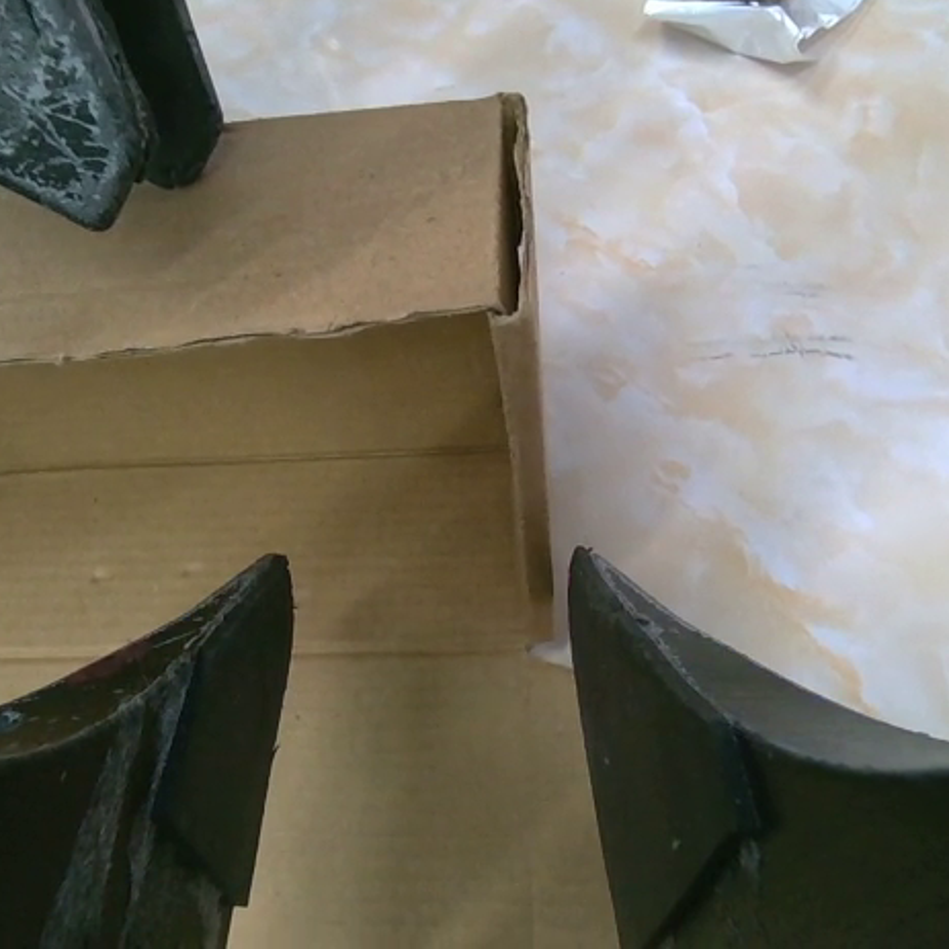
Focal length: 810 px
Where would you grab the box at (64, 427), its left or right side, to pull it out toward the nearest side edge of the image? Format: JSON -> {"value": "left"}
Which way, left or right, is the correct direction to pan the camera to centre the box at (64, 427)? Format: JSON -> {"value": "left"}
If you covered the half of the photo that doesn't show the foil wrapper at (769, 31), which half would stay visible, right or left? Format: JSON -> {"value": "right"}
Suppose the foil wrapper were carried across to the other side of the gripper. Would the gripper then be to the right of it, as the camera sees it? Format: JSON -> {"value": "yes"}
